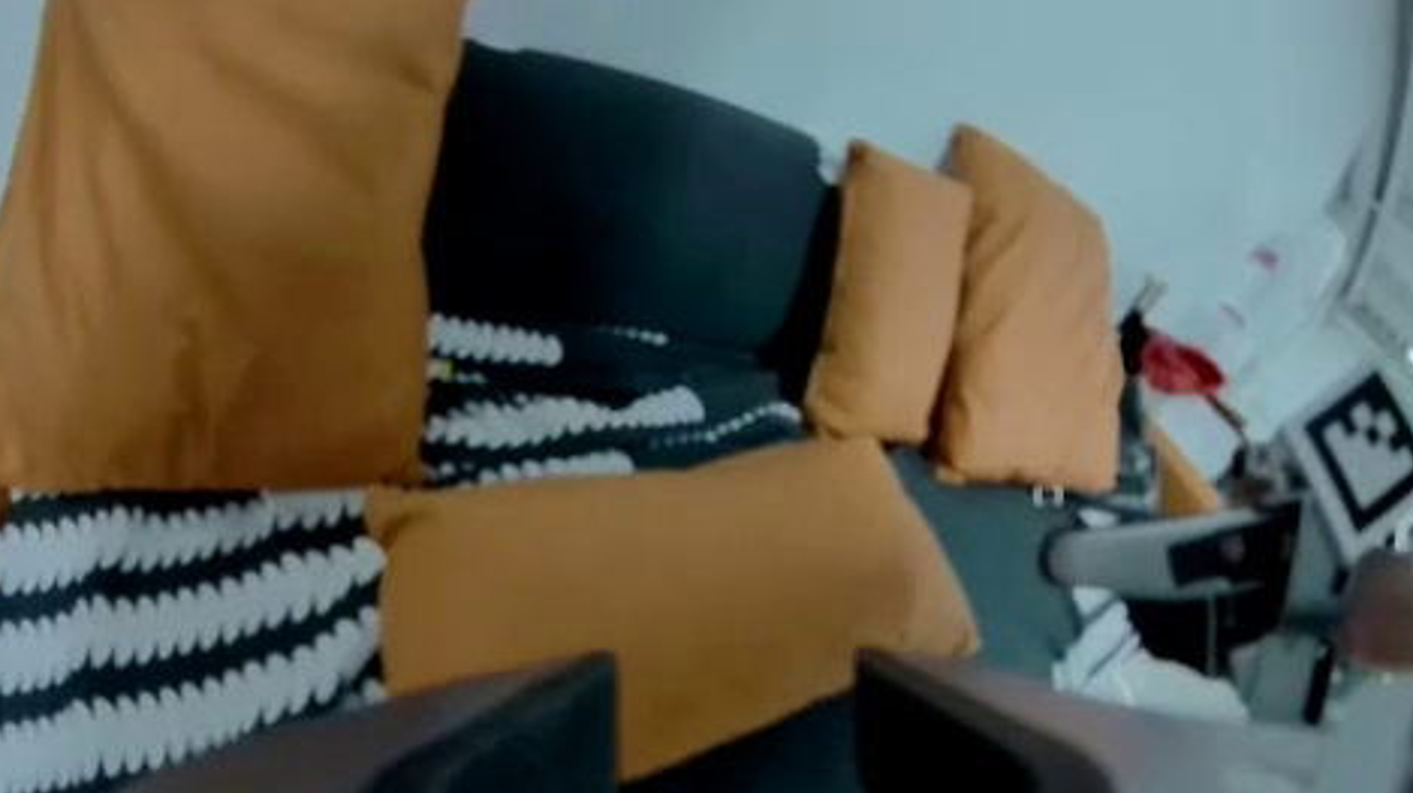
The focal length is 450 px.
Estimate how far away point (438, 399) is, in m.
0.343
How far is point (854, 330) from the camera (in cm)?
48.8
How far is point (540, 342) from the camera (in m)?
0.453
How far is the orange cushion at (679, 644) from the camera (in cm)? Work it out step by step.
Physical size ≈ 14.4 cm
Edge pixels: (660, 475), (692, 754)
Size in pixels = √((692 − 660)² + (754 − 475)²) = 281 px
Depth = focal length × physical size / size in pixels = 450 × 14.4 / 281 = 23.1 cm
